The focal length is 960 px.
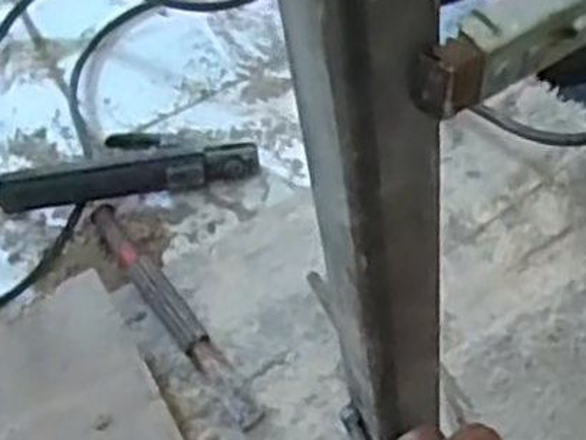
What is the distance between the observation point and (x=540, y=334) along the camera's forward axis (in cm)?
50.2

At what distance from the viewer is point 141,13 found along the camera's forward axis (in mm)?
892

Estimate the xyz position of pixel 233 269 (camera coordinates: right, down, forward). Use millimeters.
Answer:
(-45, 37, 731)

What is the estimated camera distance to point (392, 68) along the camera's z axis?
0.835 ft

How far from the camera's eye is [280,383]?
2.193ft

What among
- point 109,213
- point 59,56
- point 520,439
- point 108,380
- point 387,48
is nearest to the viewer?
point 387,48

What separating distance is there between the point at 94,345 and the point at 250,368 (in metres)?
0.107

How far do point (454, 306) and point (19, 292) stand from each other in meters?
0.328

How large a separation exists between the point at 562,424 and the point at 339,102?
0.281 metres

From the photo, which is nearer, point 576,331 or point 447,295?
point 576,331

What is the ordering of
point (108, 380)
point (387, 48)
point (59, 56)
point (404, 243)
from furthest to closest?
point (59, 56) → point (108, 380) → point (404, 243) → point (387, 48)

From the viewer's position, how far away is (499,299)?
0.682 metres

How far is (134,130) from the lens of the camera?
0.826m

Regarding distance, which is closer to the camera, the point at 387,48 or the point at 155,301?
the point at 387,48

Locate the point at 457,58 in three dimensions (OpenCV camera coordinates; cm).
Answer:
(4.4, -4.3, 25.3)

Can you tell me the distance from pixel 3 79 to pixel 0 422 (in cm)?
35.9

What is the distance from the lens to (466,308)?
67.9cm

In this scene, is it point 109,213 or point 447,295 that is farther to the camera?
point 109,213

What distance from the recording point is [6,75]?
2.908ft

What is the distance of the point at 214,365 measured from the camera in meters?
0.672

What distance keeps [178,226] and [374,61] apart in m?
0.531

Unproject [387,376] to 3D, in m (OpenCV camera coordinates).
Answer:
(0.039, 0.064, 0.399)

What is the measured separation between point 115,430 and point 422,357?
29.4 centimetres
